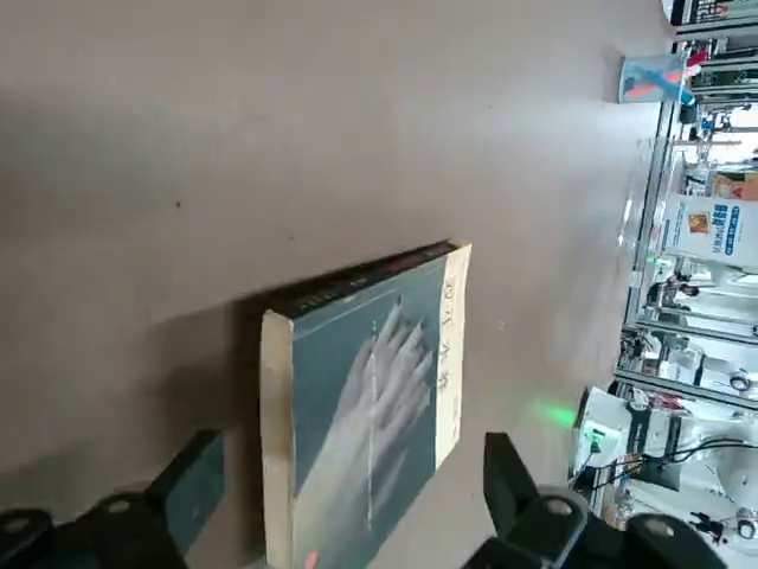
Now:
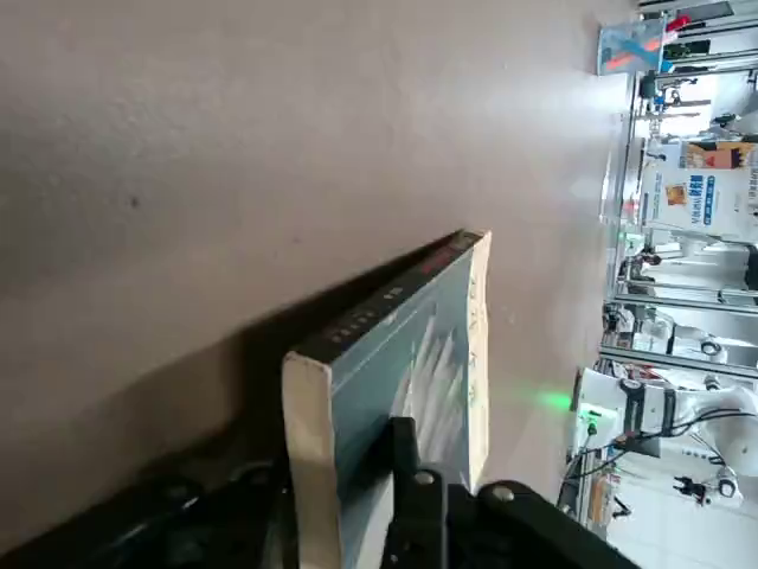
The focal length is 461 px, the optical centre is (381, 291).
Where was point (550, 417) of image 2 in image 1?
[546, 428]
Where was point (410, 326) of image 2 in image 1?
[371, 308]
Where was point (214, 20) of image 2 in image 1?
[238, 81]
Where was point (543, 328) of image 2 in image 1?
[540, 341]
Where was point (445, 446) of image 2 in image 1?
[409, 415]
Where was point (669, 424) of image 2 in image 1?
[673, 449]
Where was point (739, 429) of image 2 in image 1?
[742, 460]
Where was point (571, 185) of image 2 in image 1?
[581, 207]
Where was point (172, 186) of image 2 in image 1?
[199, 195]
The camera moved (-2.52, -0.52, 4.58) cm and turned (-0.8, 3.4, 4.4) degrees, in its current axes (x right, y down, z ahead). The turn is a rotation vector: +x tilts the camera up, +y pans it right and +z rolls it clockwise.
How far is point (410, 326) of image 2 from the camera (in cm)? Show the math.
Same point in image 1: (371, 308)
Lens distortion: small
Without the rotation = (371, 308) rotated by (0.8, -3.4, -4.4) degrees = (345, 303)
Disparity in x = 345 - 410 = -65 px
Pixels from centre = 345 - 381 = -36 px
Depth = (focal length · move right - pixels from centre · move ahead) / disparity = (461 · (-2.52) - (-36) · 4.58) / (-65) = (-1161.72 - (-164.88)) / (-65) = -996.84 / (-65) = 15.3 cm
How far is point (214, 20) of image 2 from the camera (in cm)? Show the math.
Same point in image 1: (238, 81)
Lens distortion: small
Without the rotation = (238, 81) rotated by (0.8, -3.4, -4.4) degrees = (190, 82)
Disparity in y = 82 - 20 = 62 px
Pixels from centre = 82 - 291 = -209 px
Depth = (focal length · move down - pixels from centre · move ahead) / disparity = (461 · (-0.52) - (-209) · 4.58) / 62 = (-239.72 - (-957.22)) / 62 = 717.5 / 62 = 11.6 cm
